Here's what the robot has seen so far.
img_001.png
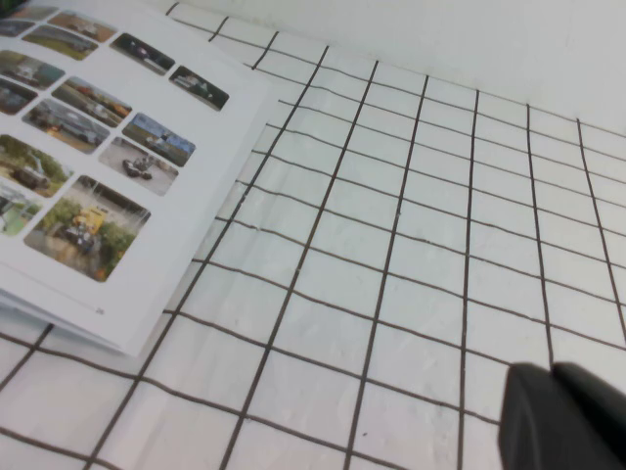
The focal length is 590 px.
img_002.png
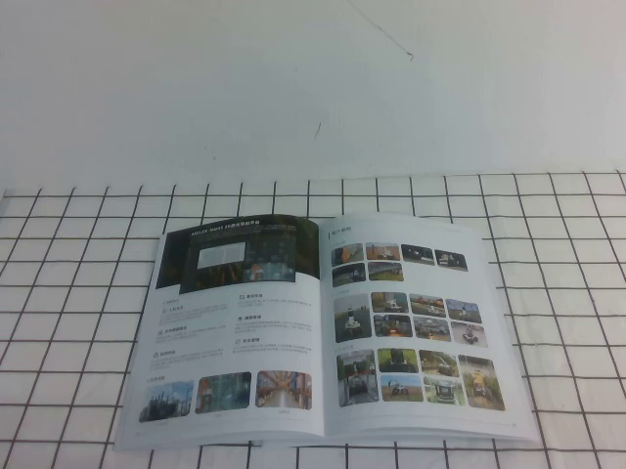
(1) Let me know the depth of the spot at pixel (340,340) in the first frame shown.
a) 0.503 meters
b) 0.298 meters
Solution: b
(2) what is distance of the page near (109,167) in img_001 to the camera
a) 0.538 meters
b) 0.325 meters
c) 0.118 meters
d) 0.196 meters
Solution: b
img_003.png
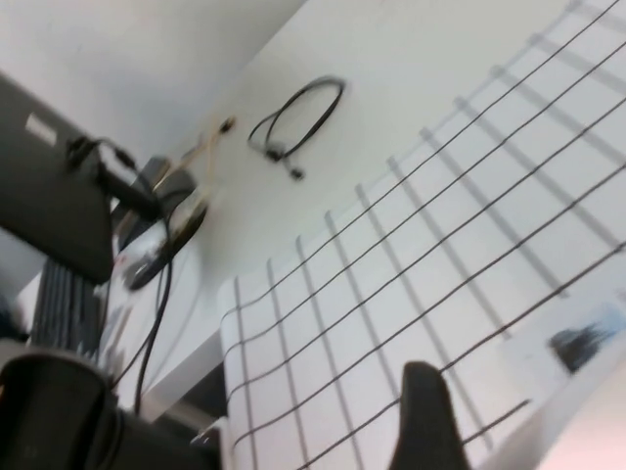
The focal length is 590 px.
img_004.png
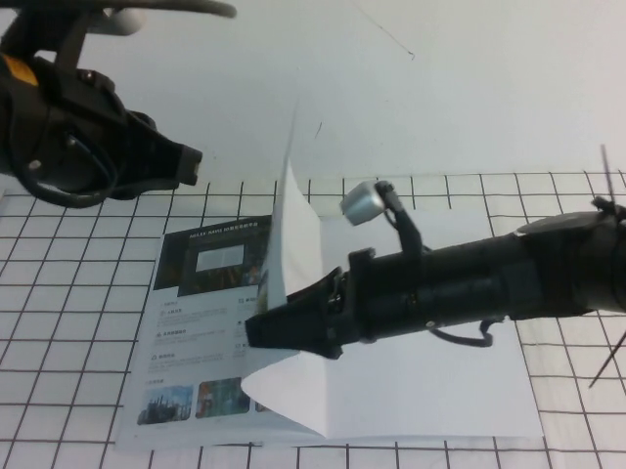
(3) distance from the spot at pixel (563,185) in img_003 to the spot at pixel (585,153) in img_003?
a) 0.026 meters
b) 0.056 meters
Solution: a
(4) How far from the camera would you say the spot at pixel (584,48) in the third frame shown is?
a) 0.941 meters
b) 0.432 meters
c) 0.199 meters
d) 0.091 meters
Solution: b
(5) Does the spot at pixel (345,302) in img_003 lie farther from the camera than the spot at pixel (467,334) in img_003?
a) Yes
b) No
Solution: a
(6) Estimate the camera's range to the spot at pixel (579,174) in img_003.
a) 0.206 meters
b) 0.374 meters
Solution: b
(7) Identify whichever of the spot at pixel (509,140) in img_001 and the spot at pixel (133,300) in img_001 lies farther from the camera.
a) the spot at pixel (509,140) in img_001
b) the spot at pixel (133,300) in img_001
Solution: a
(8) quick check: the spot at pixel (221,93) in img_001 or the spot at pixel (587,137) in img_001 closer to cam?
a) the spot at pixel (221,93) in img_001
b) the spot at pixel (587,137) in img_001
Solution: a
